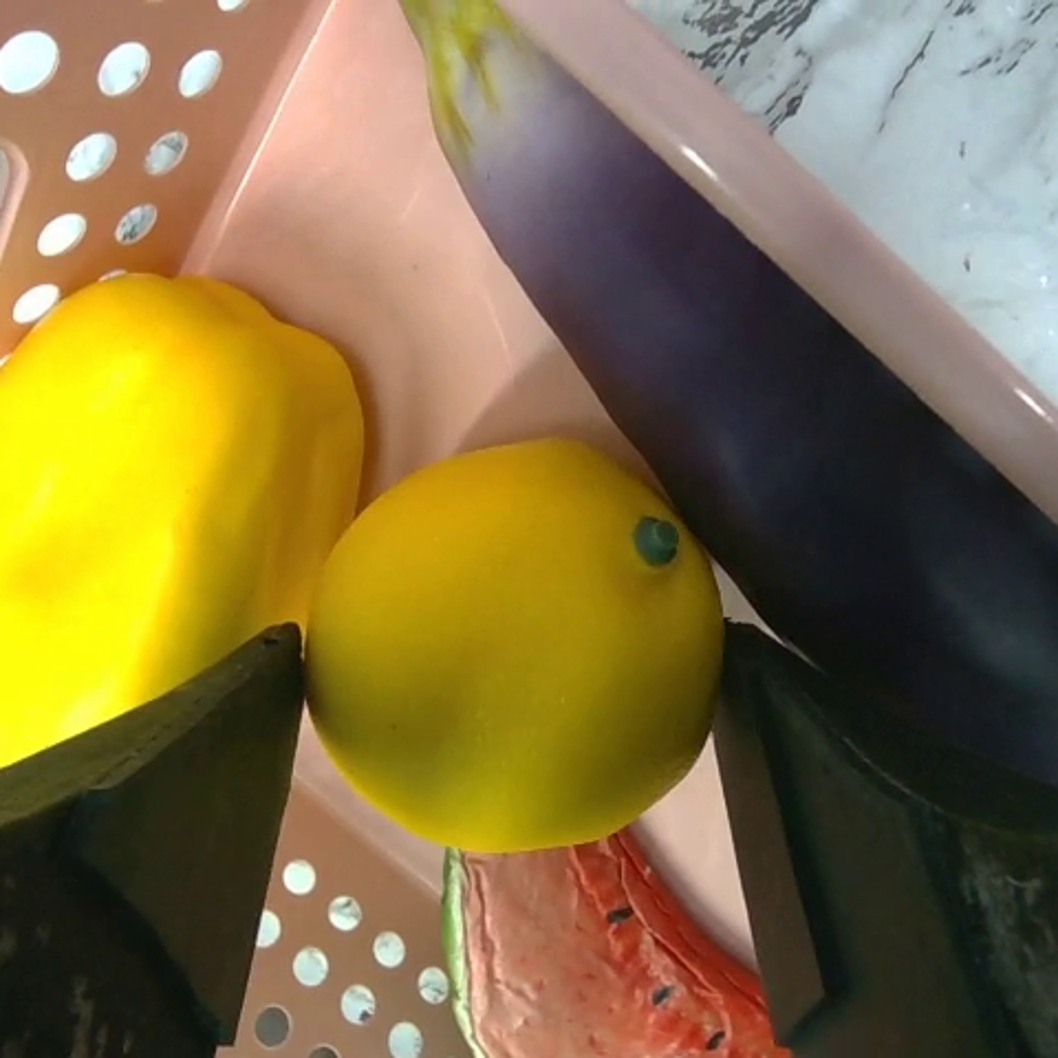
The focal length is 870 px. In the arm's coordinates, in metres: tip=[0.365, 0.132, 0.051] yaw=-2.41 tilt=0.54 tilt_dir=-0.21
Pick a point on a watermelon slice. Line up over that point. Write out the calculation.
Watermelon slice: at (578, 959)
Spot straight below the gripper: (519, 648)
Gap right in the picture ≈ 0.006 m
Gap up in the picture ≈ -0.089 m
Picture right, in the arm's axes = (cos(yaw), sin(yaw)) = (cos(-2.41), sin(-2.41)) = (-0.744, -0.668)
Picture up, in the arm's axes = (-sin(yaw), cos(yaw)) = (0.668, -0.744)
Move = gap right × picture right + gap up × picture up = 0.006 × (-0.744, -0.668) + (-0.089) × (0.668, -0.744) = (-0.064, 0.062) m
New position = tip + move = (0.365, 0.132) + (-0.064, 0.062) = (0.301, 0.194) m
Distance to move = √((-0.064)² + 0.062²) = 0.089 m
Lined up already (within 0.02 m)? 0.089 ≥ 0.02, so no
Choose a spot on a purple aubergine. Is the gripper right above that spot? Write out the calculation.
Purple aubergine: at (878, 541)
Spot straight below the gripper: (519, 648)
Gap right in the picture ≈ 0.055 m
Gap up in the picture ≈ 0.031 m
Picture right, in the arm's axes = (cos(yaw), sin(yaw)) = (cos(-2.41), sin(-2.41)) = (-0.744, -0.668)
Picture up, in the arm's axes = (-sin(yaw), cos(yaw)) = (0.668, -0.744)
Move = gap right × picture right + gap up × picture up = 0.055 × (-0.744, -0.668) + 0.031 × (0.668, -0.744) = (-0.020, -0.060) m
New position = tip + move = (0.365, 0.132) + (-0.020, -0.060) = (0.345, 0.072) m
Distance to move = √((-0.020)² + (-0.060)²) = 0.063 m
Lined up (within 0.02 m)? 0.063 ≥ 0.02, so no
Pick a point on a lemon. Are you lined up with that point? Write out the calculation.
Lemon: at (514, 633)
Spot straight below the gripper: (519, 648)
Gap right in the picture ≈ 0.011 m
Gap up in the picture ≈ 0.021 m
Picture right, in the arm's axes = (cos(yaw), sin(yaw)) = (cos(-2.41), sin(-2.41)) = (-0.744, -0.668)
Picture up, in the arm's axes = (-sin(yaw), cos(yaw)) = (0.668, -0.744)
Move = gap right × picture right + gap up × picture up = 0.011 × (-0.744, -0.668) + 0.021 × (0.668, -0.744) = (0.006, -0.023) m
New position = tip + move = (0.365, 0.132) + (0.006, -0.023) = (0.371, 0.109) m
Distance to move = √(0.006² + (-0.023)²) = 0.024 m
Lined up (within 0.02 m)? 0.024 ≥ 0.02, so no
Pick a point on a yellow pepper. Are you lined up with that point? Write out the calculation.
Yellow pepper: at (133, 505)
Spot straight below the gripper: (519, 648)
Gap right in the picture ≈ -0.054 m
Gap up in the picture ≈ 0.030 m
Picture right, in the arm's axes = (cos(yaw), sin(yaw)) = (cos(-2.41), sin(-2.41)) = (-0.744, -0.668)
Picture up, in the arm's axes = (-sin(yaw), cos(yaw)) = (0.668, -0.744)
Move = gap right × picture right + gap up × picture up = -0.054 × (-0.744, -0.668) + 0.030 × (0.668, -0.744) = (0.060, 0.014) m
New position = tip + move = (0.365, 0.132) + (0.060, 0.014) = (0.425, 0.146) m
Distance to move = √(0.060² + 0.014²) = 0.062 m
Lined up (within 0.02 m)? 0.062 ≥ 0.02, so no
